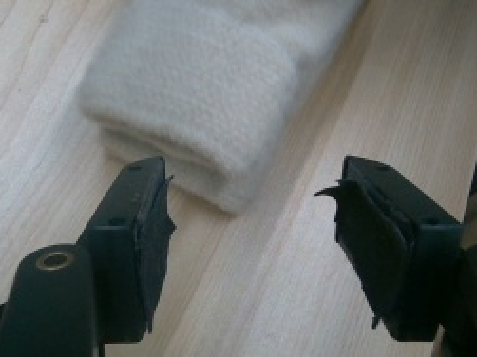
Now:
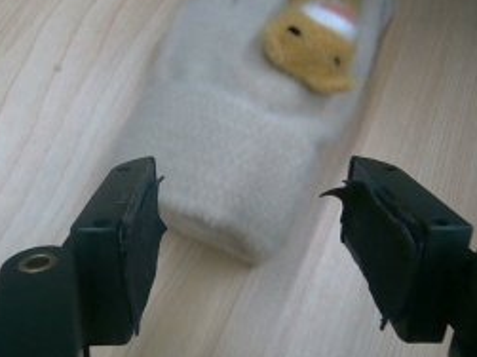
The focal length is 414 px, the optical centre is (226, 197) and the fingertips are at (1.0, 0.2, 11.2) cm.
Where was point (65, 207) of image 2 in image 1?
[50, 155]
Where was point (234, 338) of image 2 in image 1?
[213, 284]
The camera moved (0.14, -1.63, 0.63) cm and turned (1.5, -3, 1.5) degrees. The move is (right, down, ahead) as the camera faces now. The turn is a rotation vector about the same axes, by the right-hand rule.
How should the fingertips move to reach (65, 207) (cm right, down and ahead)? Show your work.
Match in image 1: (50, 155)
Lens distortion: small
With the camera's turn undone = (50, 155) rotated by (-1.5, 3, -1.5) degrees = (75, 171)
Disparity in y = 171 - 207 = -36 px
Pixels from centre = 171 - 197 = -26 px
Depth = (focal length * move down - pixels from centre * move ahead) / disparity = (414 * (-1.63) - (-26) * 0.63) / (-36) = (-674.82 - (-16.38)) / (-36) = -658.44 / (-36) = 18.3 cm
Right of the camera = (x - centre x) * depth / focal length = (65 - 226) * 18.3 / 414 = -7.1 cm
Down from the camera = (y - centre y) * depth / focal length = (207 - 197) * 18.3 / 414 = 0.4 cm
From the fingertips = (right, down, depth) - fingertips = (-7.1, 0.4, 18.3) - (1.0, 0.2, 11.2) = (-8.1, 0.2, 7.1) cm
Would the fingertips close on that exact spot? no
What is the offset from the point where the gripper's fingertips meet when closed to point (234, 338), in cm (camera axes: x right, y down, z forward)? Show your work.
Match in image 1: (213, 284)
Lens distortion: small
With the camera's turn undone = (213, 284) rotated by (-1.5, 3, -1.5) degrees = (237, 295)
Disparity in y = 295 - 338 = -43 px
Pixels from centre = 295 - 197 = 98 px
Depth = (focal length * move down - pixels from centre * move ahead) / disparity = (414 * (-1.63) - 98 * 0.63) / (-43) = (-674.82 - 61.74) / (-43) = -736.56 / (-43) = 17.1 cm
Right of the camera = (x - centre x) * depth / focal length = (234 - 226) * 17.1 / 414 = 0.3 cm
Down from the camera = (y - centre y) * depth / focal length = (338 - 197) * 17.1 / 414 = 5.8 cm
From the fingertips = (right, down, depth) - fingertips = (0.3, 5.8, 17.1) - (1.0, 0.2, 11.2) = (-0.7, 5.6, 5.9) cm
Would the fingertips close on that exact spot? no
